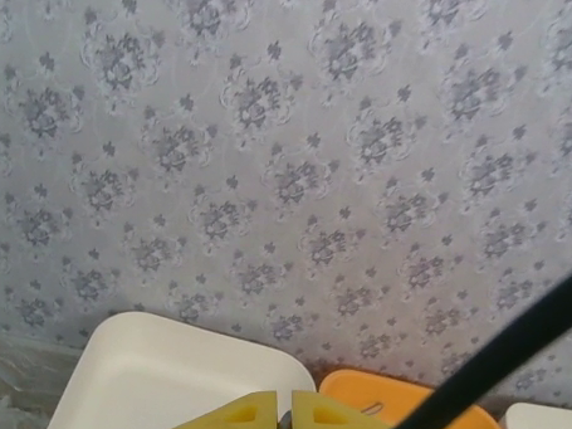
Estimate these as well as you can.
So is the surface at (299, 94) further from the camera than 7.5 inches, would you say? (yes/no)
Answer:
Yes
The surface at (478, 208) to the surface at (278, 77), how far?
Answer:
24.0 centimeters
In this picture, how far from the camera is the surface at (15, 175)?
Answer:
46.0 centimeters
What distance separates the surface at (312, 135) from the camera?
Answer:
44.6 centimeters
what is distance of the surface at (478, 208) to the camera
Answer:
49.7 centimeters
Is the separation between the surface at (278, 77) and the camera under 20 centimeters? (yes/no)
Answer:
No
